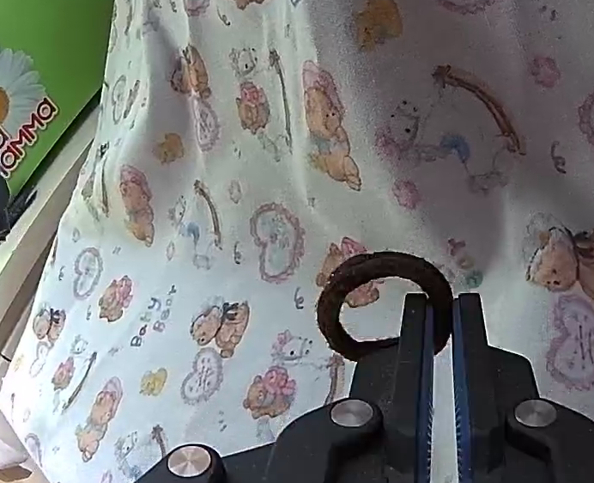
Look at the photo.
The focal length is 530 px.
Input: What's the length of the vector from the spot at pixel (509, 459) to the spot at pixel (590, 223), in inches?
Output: 4.4 inches.
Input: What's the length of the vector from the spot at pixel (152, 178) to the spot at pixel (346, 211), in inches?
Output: 5.5 inches.
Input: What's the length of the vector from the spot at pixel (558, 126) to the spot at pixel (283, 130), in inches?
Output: 4.5 inches.
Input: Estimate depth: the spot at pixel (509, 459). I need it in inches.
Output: 2.6 inches.
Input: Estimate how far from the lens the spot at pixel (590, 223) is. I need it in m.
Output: 0.150 meters.
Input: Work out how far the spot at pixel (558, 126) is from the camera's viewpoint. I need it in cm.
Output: 14.9 centimeters.
